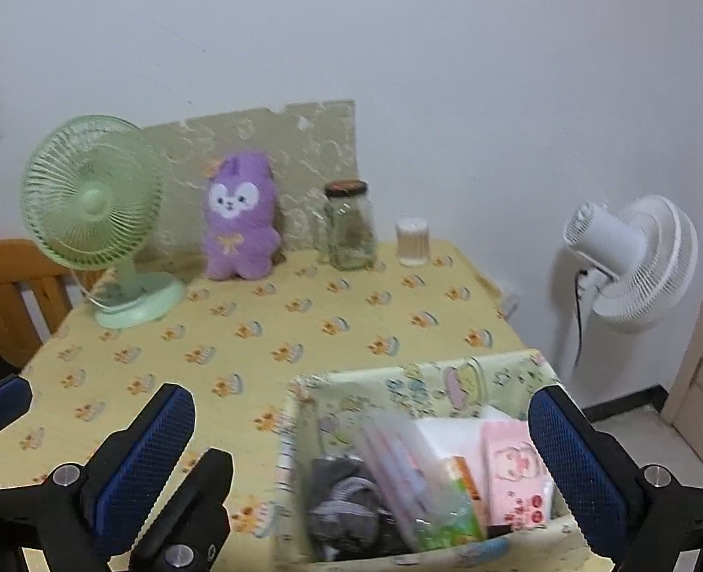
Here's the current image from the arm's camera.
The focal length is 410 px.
The picture puts the white floor fan at <633, 261> at a depth of 0.621 m.
As for the pink tissue pack at <514, 485> and the spot at pixel <280, 373>, the farther away is the spot at pixel <280, 373>.
The yellow patterned fabric basket at <297, 563> sits 0.161 m from the camera.
A string stretched from the pink tissue pack at <514, 485> to the yellow patterned fabric basket at <297, 563> would measure 0.141 m.
The green desk fan at <100, 215> is at a depth of 0.446 m.
